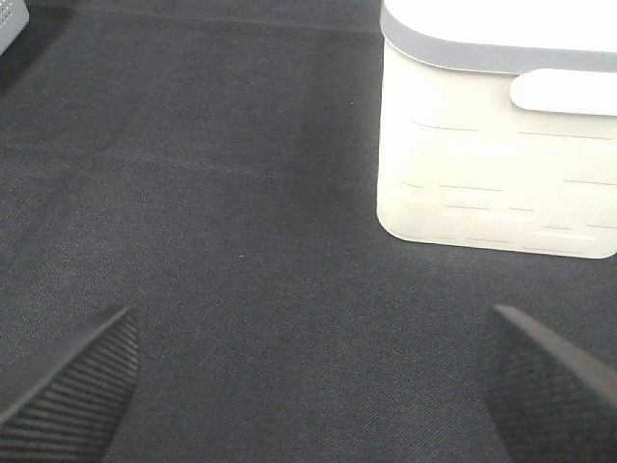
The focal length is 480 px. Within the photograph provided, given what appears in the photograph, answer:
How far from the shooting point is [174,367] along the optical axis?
14.24 inches

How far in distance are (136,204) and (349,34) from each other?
0.370 metres

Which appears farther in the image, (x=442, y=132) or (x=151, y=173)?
(x=151, y=173)

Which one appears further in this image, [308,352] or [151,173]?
[151,173]

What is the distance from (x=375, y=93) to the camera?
1.873 feet

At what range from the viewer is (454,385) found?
1.166 feet

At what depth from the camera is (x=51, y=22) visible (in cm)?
66.7

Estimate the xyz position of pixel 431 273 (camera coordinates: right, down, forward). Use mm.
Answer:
(106, 50, 416)

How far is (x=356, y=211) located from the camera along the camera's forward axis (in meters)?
0.457

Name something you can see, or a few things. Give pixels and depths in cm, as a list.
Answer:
- white basket (492,145): 33.7 cm

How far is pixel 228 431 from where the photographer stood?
0.334m

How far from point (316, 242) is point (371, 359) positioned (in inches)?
4.55

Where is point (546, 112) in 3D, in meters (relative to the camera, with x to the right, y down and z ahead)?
(0.151, -0.065, 0.309)

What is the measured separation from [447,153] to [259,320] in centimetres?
19.3

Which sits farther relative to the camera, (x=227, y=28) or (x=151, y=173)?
(x=227, y=28)

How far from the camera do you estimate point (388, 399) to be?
13.73 inches

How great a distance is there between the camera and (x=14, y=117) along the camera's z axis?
538 mm

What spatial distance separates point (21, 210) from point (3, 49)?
30.0cm
